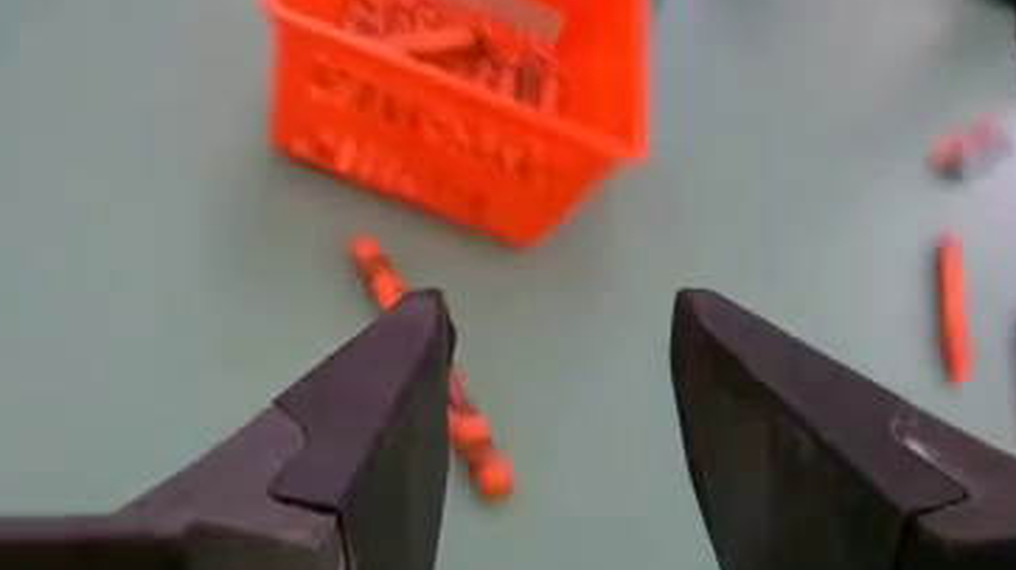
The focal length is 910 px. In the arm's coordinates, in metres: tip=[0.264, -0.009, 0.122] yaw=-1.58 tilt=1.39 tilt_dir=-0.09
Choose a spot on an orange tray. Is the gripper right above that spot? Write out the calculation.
Orange tray: pixel (464, 43)
Where the gripper would land: below the image
Gap right in the image ≈ 0.017 m
Gap up in the image ≈ 0.283 m
Image right, in the arm's axes = (cos(yaw), sin(yaw)) = (cos(-1.58), sin(-1.58)) = (-0.009, -1.000)
Image up, in the arm's axes = (-sin(yaw), cos(yaw)) = (1.000, -0.009)
Move = gap right × image right + gap up × image up = 0.017 × (-0.009, -1.000) + 0.283 × (1.000, -0.009) = (0.283, -0.020) m
Goal = tip + move = (0.264, -0.009) + (0.283, -0.020) = (0.547, -0.029) m
Length of the move = √(0.283² + (-0.020)²) = 0.284 m
Lined up (within 0.02 m)? 0.284 ≥ 0.02, so no
